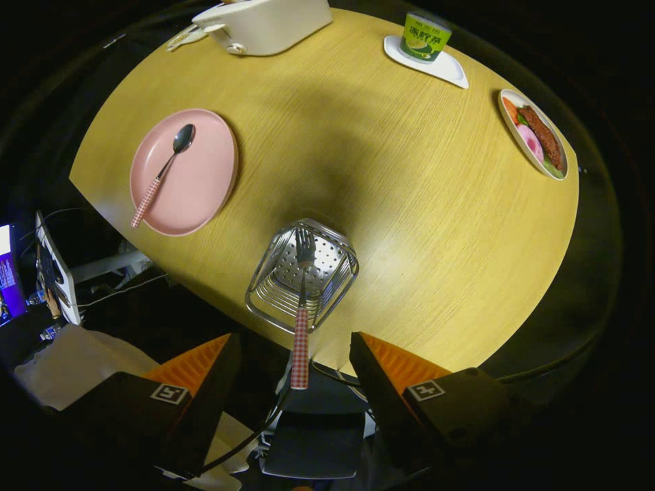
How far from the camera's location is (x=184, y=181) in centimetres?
26.2

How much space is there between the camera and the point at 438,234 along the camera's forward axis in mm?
263

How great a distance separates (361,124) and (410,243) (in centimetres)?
18.2

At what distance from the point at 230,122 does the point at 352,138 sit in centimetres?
16.9

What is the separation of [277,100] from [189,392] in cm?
34.8

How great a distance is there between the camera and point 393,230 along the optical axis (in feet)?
0.873

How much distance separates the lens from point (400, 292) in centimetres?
28.1

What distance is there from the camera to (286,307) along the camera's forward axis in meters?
0.285

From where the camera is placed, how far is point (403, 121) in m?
0.238

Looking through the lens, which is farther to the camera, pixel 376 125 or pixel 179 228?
pixel 179 228

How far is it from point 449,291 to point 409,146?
0.738 feet

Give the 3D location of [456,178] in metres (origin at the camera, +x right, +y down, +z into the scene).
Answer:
(0.172, -0.101, 0.247)

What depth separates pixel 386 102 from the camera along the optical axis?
0.766 ft

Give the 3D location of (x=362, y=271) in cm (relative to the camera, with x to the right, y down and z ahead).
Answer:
(4.5, 3.7, 27.9)

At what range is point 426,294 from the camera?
0.915 feet

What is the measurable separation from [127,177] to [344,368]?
542mm

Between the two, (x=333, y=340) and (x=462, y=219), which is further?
(x=333, y=340)

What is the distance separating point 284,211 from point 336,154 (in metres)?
0.104

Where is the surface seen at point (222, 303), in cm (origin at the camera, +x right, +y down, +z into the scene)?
(-15.8, 10.0, 30.2)

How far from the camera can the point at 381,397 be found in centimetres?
8.1

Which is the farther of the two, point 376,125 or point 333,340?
point 333,340
